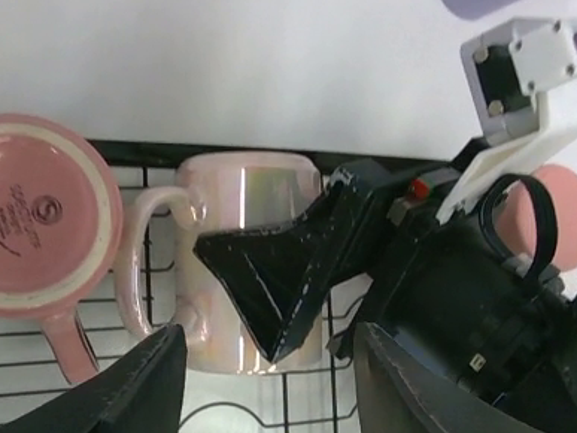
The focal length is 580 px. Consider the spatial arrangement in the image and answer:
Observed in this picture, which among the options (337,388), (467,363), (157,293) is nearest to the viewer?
(467,363)

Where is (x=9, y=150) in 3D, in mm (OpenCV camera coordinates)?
(-114, -27, 235)

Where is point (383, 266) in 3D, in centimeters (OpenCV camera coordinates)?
(3.8, 2.0, 23.7)

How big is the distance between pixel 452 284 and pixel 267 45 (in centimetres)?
27.1

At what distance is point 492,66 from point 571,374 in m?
0.107

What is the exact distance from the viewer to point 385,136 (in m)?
0.472

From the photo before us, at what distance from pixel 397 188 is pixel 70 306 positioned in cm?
14.2

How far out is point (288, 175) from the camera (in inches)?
12.44

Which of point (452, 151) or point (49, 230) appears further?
point (452, 151)

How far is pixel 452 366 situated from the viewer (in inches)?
9.04

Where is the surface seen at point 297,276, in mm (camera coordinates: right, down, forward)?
(4, 27, 255)

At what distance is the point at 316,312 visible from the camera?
248mm

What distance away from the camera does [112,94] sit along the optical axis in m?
0.394

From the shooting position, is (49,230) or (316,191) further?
(316,191)

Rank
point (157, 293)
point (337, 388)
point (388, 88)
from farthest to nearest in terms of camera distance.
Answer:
point (388, 88) > point (337, 388) > point (157, 293)

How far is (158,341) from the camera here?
127 millimetres

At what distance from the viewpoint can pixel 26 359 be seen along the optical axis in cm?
33.8

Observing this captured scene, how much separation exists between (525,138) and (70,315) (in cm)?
19.7

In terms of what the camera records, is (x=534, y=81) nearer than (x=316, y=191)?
Yes

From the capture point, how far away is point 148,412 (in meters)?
0.104

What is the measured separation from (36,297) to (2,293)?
0.013 meters

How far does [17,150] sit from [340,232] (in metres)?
0.136

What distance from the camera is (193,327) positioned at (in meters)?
0.301
